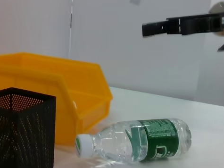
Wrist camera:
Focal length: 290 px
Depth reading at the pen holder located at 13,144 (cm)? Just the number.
30.0
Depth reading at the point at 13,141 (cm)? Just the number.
30.0
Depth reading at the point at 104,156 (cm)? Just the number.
41.3
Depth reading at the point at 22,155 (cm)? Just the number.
31.0
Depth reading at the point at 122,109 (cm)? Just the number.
68.8
